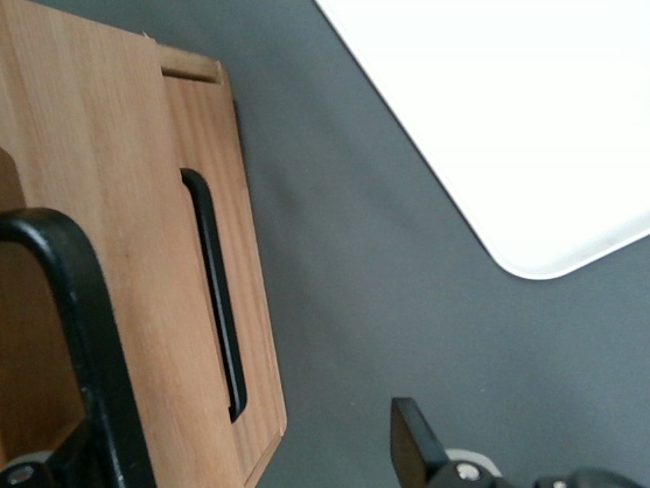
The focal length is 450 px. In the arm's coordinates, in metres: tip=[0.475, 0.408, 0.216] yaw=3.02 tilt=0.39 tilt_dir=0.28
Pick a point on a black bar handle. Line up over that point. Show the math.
Black bar handle: at (55, 239)
Spot straight below the gripper: (372, 241)
Offset right in the image ≈ -0.036 m
Offset up in the image ≈ 0.066 m
Image right, in the arm's axes = (cos(yaw), sin(yaw)) = (cos(3.02), sin(3.02)) = (-0.993, 0.121)
Image up, in the arm's axes = (-sin(yaw), cos(yaw)) = (-0.121, -0.993)
Move = offset right · image right + offset up · image up = -0.036 · (-0.993, 0.121) + 0.066 · (-0.121, -0.993) = (0.028, -0.070) m
Goal = tip + move = (0.475, 0.408) + (0.028, -0.070) = (0.503, 0.338) m
Length of the move = √(0.028² + (-0.070)²) = 0.075 m
Lined up to begin with (within 0.02 m)? 0.075 ≥ 0.02, so no
